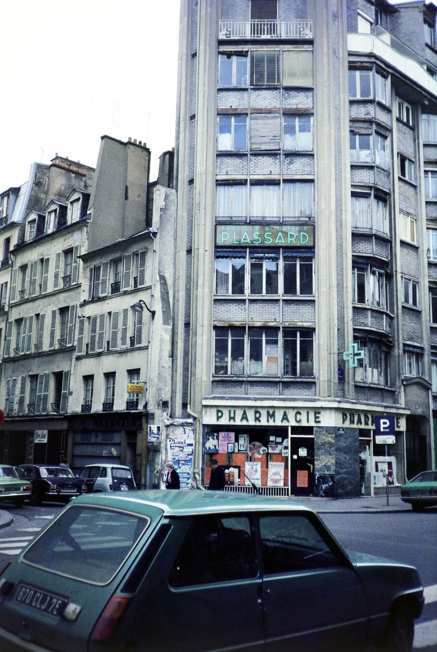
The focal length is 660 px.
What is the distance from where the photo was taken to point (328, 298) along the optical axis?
28.1 metres

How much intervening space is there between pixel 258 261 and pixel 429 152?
42.2 feet

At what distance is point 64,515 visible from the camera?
456 centimetres

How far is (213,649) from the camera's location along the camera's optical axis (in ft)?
12.3

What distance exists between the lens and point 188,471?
27.4 m

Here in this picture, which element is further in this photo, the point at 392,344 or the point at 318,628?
the point at 392,344

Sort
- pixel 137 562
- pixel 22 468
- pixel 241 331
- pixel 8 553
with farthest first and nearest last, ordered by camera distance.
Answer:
pixel 241 331
pixel 22 468
pixel 8 553
pixel 137 562

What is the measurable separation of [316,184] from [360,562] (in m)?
25.8

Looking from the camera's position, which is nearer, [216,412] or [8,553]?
[8,553]

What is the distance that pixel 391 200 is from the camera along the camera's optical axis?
31281mm

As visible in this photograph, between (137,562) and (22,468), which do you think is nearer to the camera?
(137,562)

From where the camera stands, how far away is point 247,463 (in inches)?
1078

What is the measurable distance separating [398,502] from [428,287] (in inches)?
502

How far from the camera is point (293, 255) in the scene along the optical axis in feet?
94.6

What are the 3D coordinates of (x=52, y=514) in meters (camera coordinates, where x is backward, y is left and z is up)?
(-18.83, 4.74, -5.38)

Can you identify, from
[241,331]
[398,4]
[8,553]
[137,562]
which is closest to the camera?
[137,562]

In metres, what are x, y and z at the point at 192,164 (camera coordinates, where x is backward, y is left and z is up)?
(-30.75, 1.21, 7.53)

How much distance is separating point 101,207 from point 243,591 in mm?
32438

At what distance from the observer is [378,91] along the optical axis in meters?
31.5

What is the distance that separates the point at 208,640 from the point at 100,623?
65 cm

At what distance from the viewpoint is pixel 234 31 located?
102 ft

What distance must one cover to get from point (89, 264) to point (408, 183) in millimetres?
16797

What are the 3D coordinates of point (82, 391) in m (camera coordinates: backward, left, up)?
(-33.22, 6.82, -3.31)
